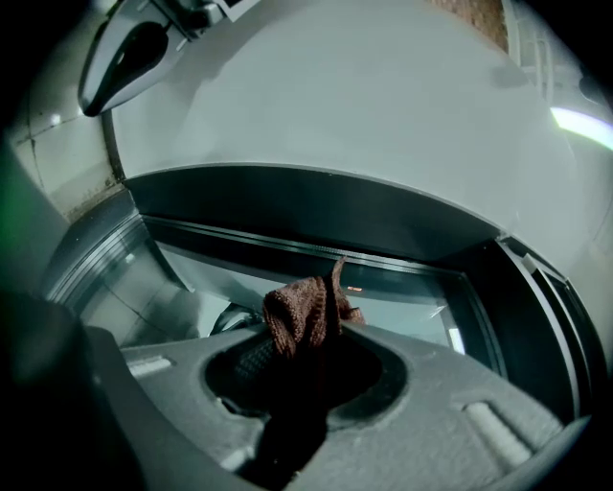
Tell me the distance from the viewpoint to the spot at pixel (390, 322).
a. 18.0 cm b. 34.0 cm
b
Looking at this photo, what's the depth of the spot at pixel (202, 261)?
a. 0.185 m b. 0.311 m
b
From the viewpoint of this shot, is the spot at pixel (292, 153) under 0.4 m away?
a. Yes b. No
a
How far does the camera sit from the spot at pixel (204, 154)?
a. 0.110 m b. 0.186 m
b
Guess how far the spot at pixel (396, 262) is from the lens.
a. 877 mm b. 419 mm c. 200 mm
c
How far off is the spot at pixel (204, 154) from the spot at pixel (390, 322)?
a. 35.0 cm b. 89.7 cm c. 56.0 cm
c
